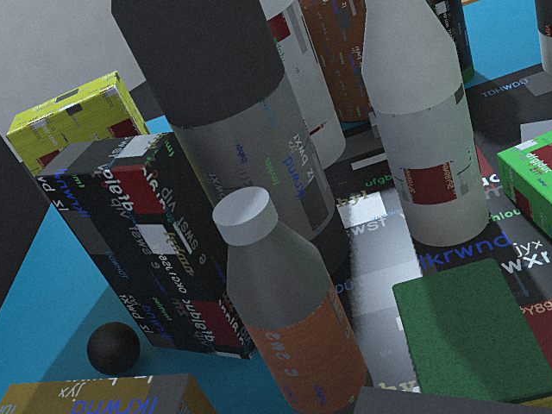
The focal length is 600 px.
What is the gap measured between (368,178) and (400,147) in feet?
0.472

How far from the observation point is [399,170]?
16.51 inches

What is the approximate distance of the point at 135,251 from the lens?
0.387 meters

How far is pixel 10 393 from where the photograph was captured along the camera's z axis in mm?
363

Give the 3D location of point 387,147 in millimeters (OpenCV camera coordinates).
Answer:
(76, -40, 416)

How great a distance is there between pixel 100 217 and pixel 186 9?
0.139 meters

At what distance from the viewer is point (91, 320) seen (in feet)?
1.718

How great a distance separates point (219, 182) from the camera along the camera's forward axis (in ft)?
1.337

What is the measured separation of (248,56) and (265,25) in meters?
0.028

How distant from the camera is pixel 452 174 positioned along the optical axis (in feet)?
1.340

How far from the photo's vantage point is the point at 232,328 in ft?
1.324

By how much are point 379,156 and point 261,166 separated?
0.201 m

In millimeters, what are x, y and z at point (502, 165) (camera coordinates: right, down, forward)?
(165, -31, 448)

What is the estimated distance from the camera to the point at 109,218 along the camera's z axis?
0.374 meters

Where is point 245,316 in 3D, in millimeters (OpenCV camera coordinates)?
(-16, 57, 312)

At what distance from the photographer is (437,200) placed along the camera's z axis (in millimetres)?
420

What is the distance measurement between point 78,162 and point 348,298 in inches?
8.24
